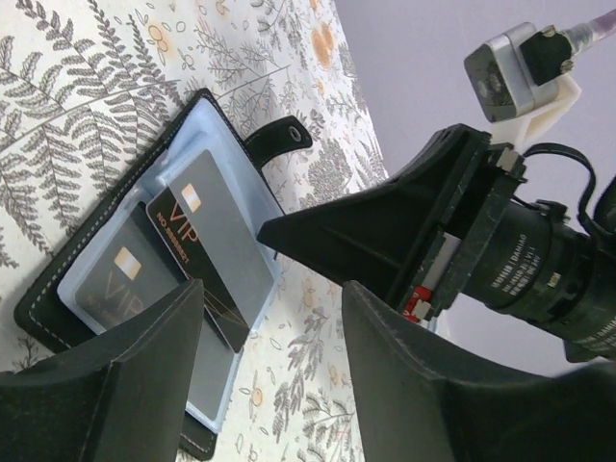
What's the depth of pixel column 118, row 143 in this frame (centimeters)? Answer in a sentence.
From the lens, pixel column 118, row 143 is about 16.9 cm away.

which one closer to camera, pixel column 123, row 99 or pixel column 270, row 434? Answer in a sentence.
Of pixel column 123, row 99 and pixel column 270, row 434, the lower depth value goes to pixel column 123, row 99.

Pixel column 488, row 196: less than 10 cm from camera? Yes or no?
no

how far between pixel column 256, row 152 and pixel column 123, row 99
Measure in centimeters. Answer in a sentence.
Pixel column 256, row 152 and pixel column 123, row 99 sit about 9.2 cm from each other.

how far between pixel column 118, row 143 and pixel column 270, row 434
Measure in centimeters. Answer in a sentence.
The estimated distance from pixel column 270, row 434 to pixel column 118, row 143 is 16.8 cm.

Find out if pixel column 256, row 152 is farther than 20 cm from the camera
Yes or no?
yes

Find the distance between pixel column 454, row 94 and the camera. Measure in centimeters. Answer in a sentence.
Seen from the camera, pixel column 454, row 94 lies at a depth of 55.3 cm.

